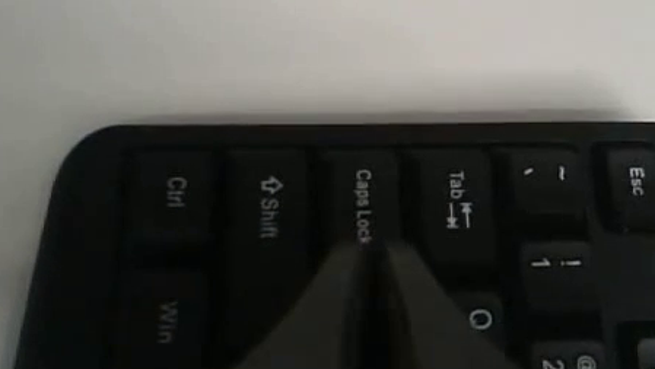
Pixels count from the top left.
Where does the keyboard seen at (188, 200) sit relative to the end effector, in its frame, along all three axes (millimeters)?

36 mm to the left; 10 mm up; 28 mm forward

